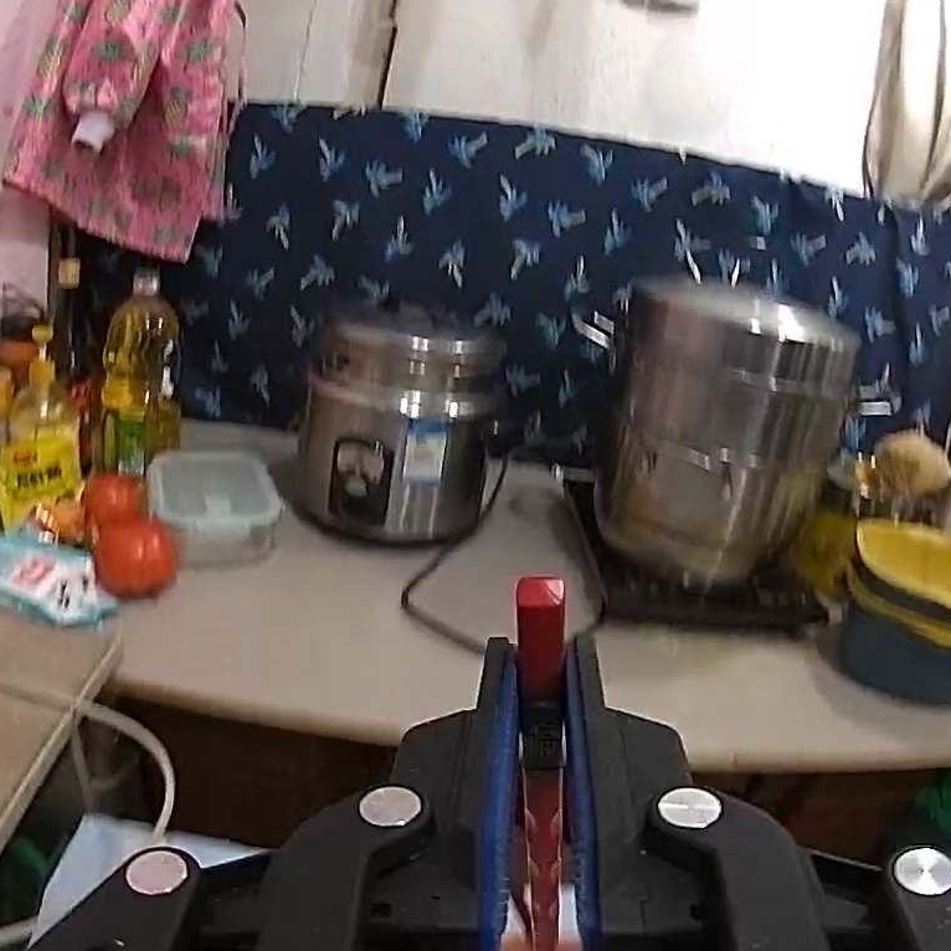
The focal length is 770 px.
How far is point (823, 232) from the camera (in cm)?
107.6
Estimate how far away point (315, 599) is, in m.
0.77
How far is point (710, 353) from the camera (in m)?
0.76
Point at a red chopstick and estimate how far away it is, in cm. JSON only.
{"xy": [543, 772], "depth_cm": 11.6}
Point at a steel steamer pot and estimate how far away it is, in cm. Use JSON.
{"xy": [726, 450], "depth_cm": 78.0}
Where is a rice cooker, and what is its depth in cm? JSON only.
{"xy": [397, 443], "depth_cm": 84.2}
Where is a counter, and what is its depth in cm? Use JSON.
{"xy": [317, 623], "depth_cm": 73.2}
